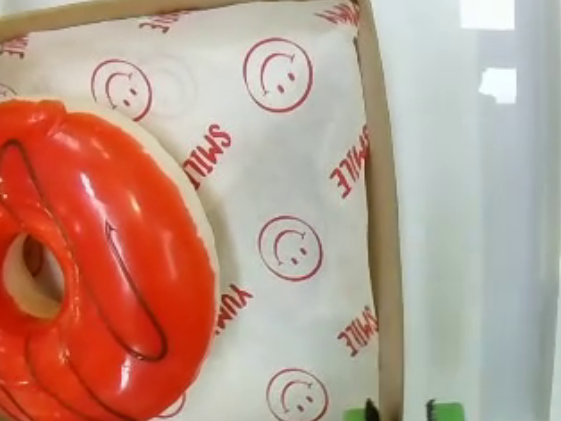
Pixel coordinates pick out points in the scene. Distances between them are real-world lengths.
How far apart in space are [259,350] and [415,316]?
0.146 ft

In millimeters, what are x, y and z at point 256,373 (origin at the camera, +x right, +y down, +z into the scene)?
(-7, 46, 179)

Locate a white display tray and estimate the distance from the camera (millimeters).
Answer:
[529, 40], 137 millimeters

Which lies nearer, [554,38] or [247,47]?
[554,38]

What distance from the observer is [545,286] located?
0.486 ft

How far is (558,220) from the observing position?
0.137 m

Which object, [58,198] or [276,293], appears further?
[276,293]

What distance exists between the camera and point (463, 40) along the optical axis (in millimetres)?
144

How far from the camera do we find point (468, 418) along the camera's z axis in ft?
0.547

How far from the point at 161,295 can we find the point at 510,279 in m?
0.085

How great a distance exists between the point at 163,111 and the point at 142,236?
0.135 ft

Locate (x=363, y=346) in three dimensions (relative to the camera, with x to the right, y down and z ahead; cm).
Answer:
(2.1, 3.6, 16.5)

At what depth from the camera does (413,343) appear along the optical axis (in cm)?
16.4

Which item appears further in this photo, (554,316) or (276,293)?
(276,293)

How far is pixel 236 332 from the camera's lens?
0.585ft

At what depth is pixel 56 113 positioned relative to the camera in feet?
0.477

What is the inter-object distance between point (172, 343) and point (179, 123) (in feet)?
0.188

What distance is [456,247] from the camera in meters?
0.156
